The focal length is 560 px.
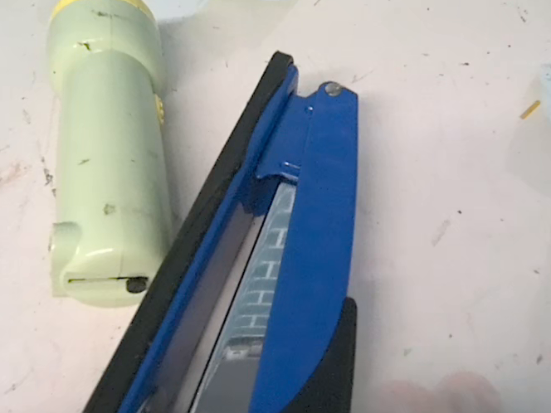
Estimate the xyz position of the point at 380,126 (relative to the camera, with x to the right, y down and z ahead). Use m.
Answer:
(0.044, -0.031, 0.235)

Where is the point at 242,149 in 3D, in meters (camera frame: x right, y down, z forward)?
(-0.010, -0.017, 0.183)

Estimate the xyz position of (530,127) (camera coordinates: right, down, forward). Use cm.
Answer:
(10.5, -3.0, 23.0)

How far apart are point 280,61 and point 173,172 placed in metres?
0.060

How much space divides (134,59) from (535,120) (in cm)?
16.5

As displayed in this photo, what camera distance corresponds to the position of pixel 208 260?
0.161 m

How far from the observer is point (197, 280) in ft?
0.509

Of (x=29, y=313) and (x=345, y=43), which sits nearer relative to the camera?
(x=29, y=313)

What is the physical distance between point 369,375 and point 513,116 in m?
0.127

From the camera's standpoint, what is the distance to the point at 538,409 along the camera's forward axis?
16.1 centimetres

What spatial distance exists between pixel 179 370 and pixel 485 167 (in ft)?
0.451

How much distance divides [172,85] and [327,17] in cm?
8.8

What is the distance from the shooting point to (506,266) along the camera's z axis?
19.0 centimetres

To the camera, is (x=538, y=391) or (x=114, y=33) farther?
(x=114, y=33)

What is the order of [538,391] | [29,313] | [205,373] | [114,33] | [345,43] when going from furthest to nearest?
1. [345,43]
2. [114,33]
3. [29,313]
4. [538,391]
5. [205,373]

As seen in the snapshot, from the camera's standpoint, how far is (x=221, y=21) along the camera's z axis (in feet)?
0.967

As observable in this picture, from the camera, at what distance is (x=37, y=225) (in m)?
0.218

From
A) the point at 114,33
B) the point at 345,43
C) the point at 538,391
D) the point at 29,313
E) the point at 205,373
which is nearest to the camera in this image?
the point at 205,373

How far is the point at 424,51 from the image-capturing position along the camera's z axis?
0.871 feet

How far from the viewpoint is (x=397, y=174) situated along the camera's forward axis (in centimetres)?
21.8

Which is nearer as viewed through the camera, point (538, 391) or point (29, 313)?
point (538, 391)

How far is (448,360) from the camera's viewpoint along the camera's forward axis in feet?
0.560

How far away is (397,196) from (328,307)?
0.250 feet
